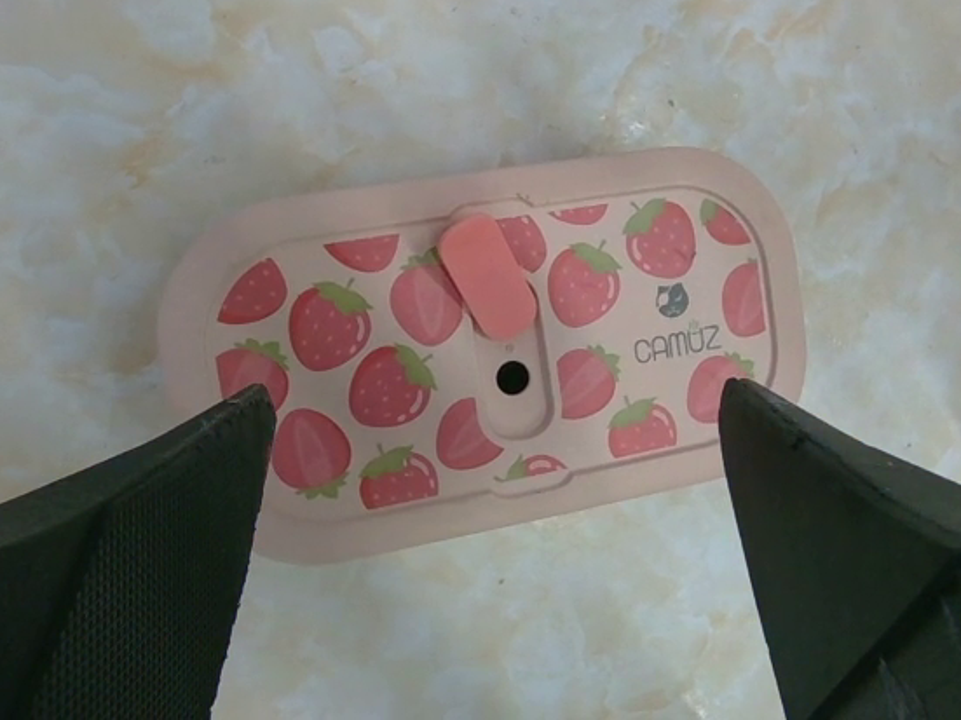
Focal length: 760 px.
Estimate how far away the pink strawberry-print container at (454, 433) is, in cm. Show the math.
Actual span ≈ 18.4 cm
Edge pixels: (176, 404), (797, 291)
Span in the image = √((797 - 176)² + (404 - 291)²) = 631 px
Distance from the camera = focal length · actual span / span in the image = 760 · 18.4 / 631 = 22.2 cm
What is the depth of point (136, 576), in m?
0.091
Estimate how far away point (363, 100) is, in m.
0.254
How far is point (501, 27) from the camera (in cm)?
26.2
